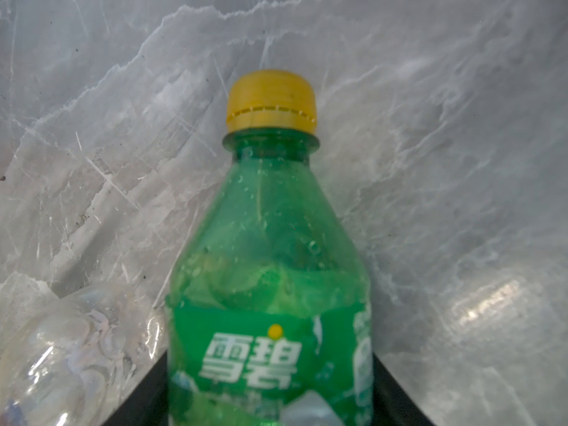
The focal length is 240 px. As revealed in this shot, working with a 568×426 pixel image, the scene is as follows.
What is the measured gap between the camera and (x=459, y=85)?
0.09 meters

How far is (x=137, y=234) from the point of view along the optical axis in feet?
0.44

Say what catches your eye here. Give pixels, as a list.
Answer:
- yellow cap [272,98]

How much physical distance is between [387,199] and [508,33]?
0.06 meters

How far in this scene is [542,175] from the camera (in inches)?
3.26

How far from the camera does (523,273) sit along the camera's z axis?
0.09 meters

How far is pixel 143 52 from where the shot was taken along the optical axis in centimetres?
12.3

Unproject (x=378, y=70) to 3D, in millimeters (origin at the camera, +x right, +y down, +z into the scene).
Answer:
(36, -51, 93)

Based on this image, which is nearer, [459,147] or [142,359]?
[459,147]

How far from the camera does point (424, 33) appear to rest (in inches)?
3.46

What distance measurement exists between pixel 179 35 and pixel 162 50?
0.48 inches

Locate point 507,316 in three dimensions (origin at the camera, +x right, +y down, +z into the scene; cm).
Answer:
(7.6, 3.3, 8.9)

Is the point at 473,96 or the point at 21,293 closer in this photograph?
the point at 473,96

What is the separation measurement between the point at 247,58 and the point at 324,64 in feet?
0.12

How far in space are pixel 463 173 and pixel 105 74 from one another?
18.4 centimetres

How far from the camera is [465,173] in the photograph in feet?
0.29

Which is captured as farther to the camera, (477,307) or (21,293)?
(21,293)

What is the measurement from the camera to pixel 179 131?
0.12 metres
